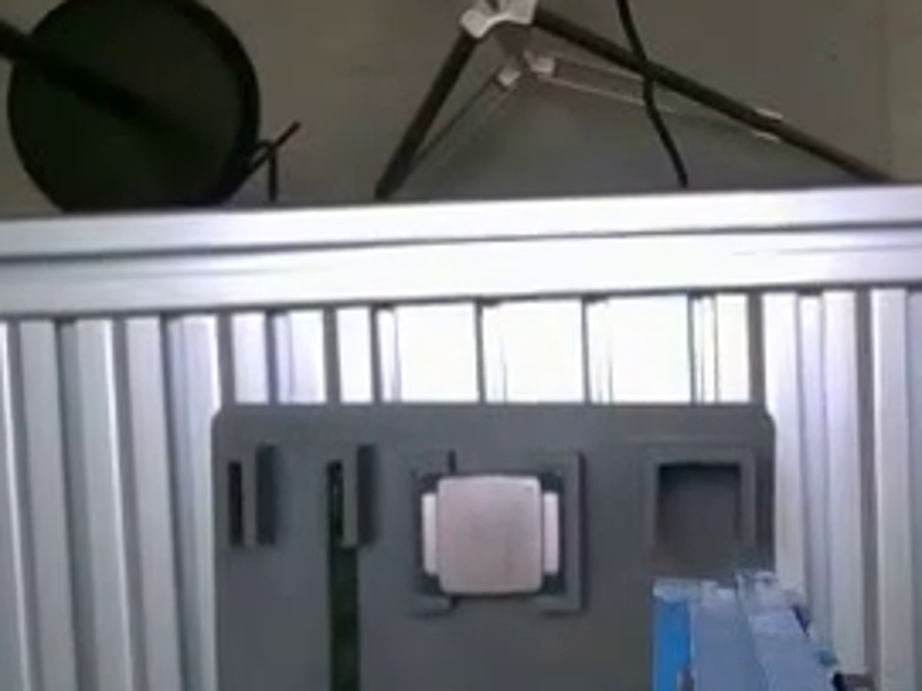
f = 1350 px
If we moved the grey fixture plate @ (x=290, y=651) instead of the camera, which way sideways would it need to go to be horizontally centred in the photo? right
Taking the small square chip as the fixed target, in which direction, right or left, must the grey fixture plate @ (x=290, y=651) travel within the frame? right
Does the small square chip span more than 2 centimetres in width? yep
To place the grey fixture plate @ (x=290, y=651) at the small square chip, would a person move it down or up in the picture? up
